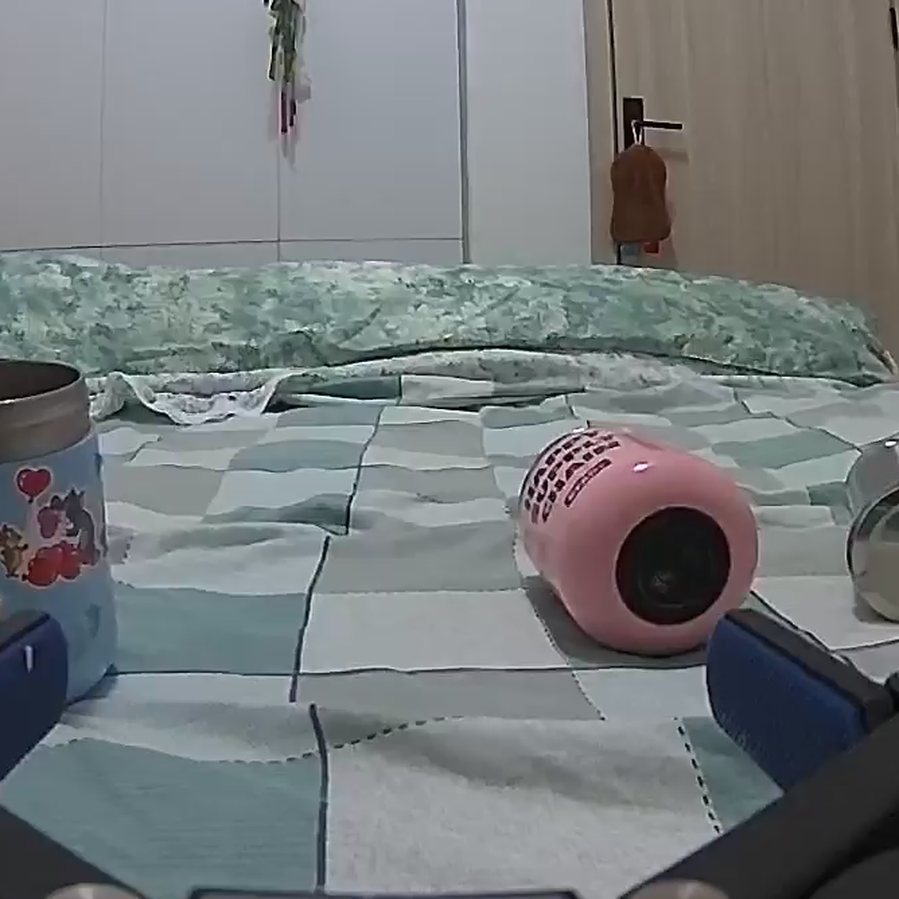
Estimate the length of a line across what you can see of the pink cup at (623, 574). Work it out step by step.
True span ≈ 7.9 cm
Endpoints: (600, 644), (666, 447)
Apparent span = √((666 - 600)² + (644 - 447)²) = 208 px
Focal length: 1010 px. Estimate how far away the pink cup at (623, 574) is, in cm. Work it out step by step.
Distance = focal length × true span / apparent span = 1010 × 7.9 / 208 = 38.4 cm
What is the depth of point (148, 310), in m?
1.26
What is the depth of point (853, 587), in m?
0.43
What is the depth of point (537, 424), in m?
0.96
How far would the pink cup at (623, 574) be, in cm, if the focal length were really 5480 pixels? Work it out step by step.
Distance = focal length × true span / apparent span = 5480 × 7.9 / 208 = 208.1 cm
